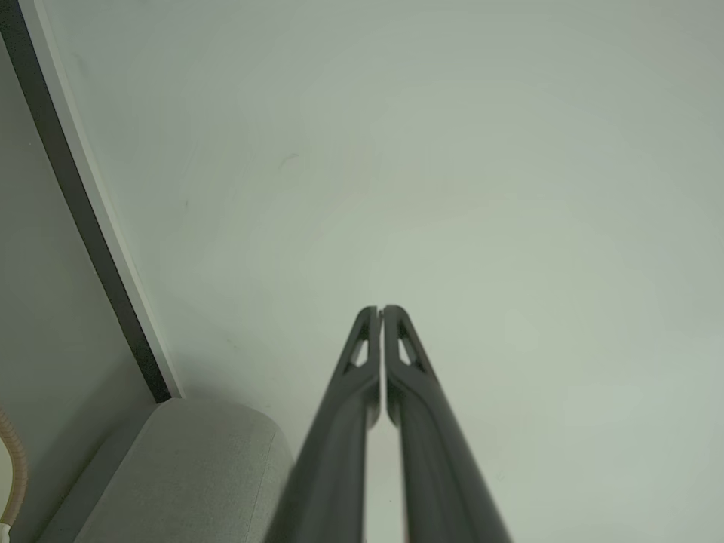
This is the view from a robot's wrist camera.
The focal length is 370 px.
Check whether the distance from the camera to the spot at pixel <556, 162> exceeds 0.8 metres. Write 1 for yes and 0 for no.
0

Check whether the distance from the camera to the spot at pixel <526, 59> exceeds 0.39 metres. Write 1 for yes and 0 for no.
1

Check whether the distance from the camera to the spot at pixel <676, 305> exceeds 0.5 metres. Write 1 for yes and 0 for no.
1

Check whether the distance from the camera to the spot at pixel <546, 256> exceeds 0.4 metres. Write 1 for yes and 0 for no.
1

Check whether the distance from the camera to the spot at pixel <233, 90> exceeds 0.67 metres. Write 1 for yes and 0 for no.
0

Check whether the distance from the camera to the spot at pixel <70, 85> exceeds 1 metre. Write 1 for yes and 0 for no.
0

